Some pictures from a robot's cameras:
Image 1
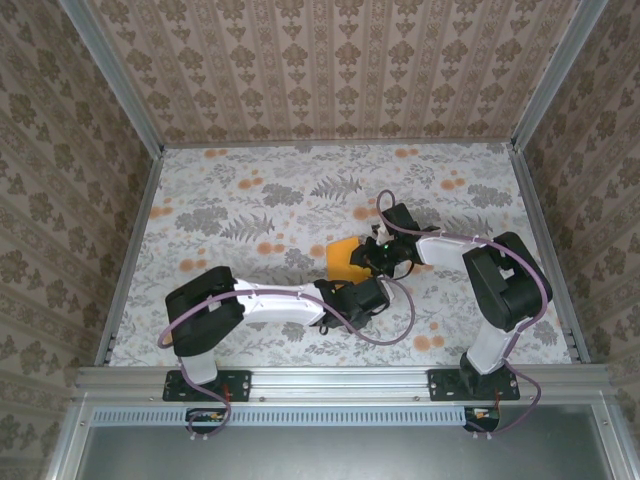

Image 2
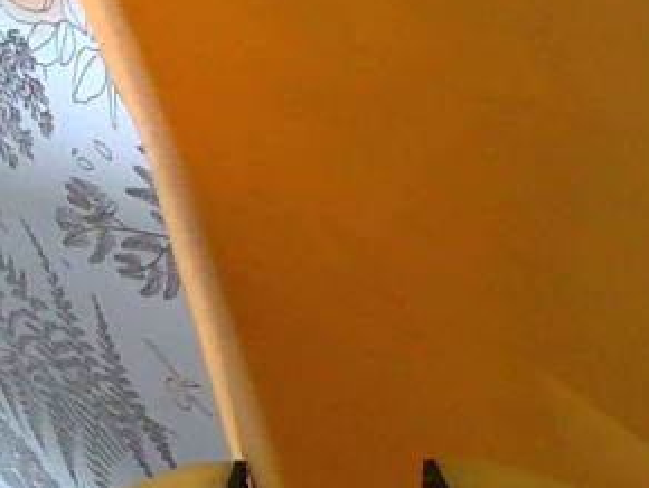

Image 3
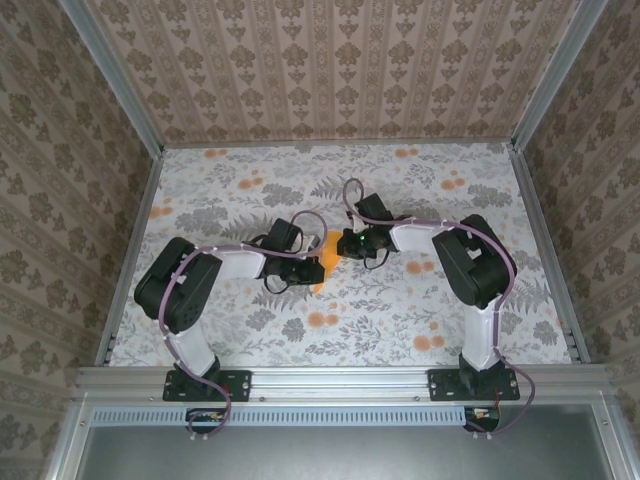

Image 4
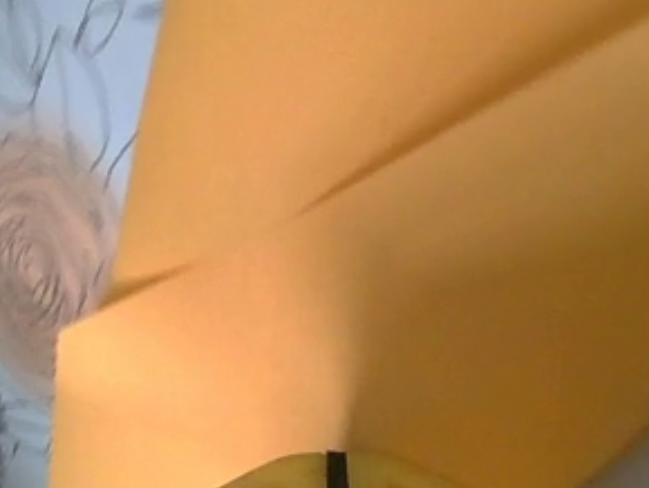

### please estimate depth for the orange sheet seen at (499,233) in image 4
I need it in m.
0.078m

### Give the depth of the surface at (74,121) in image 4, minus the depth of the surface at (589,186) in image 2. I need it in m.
0.027m

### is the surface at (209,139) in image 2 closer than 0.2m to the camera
yes

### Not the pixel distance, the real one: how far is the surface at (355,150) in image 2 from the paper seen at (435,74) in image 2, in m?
0.018m

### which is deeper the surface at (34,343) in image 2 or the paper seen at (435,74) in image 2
the surface at (34,343) in image 2

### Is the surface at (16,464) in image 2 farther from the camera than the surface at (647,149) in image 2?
yes

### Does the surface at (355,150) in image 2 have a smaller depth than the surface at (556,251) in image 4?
no

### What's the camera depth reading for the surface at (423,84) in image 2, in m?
0.095m

